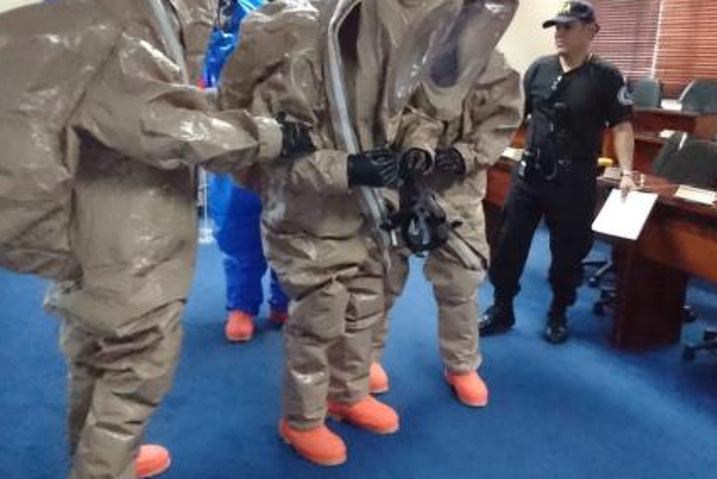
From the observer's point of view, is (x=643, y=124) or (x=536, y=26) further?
(x=536, y=26)

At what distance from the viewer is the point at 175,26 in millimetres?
1563

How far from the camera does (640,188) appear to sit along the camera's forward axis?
9.42 ft

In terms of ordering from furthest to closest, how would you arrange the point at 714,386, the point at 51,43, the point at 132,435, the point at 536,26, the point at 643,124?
1. the point at 536,26
2. the point at 643,124
3. the point at 714,386
4. the point at 132,435
5. the point at 51,43

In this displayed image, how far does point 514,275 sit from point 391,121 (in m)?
1.32

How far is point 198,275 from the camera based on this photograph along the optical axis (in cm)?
382

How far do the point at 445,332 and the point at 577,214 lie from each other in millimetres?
810

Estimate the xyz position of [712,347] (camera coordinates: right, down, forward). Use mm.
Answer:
(1436, 440, 2829)

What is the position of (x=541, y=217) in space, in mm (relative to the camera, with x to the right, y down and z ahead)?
(791, -95, 3049)

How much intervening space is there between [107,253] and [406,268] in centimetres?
99

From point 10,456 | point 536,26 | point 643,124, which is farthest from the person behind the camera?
point 536,26

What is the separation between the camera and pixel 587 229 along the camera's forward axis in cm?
289

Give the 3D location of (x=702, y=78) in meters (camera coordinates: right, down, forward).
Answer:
(3.70, -1.73, 7.47)

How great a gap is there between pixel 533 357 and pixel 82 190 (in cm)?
193

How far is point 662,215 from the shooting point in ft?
9.15

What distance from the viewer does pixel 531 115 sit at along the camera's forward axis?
2955 millimetres

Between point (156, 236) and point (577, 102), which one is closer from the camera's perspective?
point (156, 236)

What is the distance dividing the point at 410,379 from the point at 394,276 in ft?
1.85

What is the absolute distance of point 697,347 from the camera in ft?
9.29

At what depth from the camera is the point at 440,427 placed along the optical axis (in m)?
2.29

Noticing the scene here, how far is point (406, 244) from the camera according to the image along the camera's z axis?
199cm

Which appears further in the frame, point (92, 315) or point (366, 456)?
point (366, 456)

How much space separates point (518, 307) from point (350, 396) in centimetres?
148
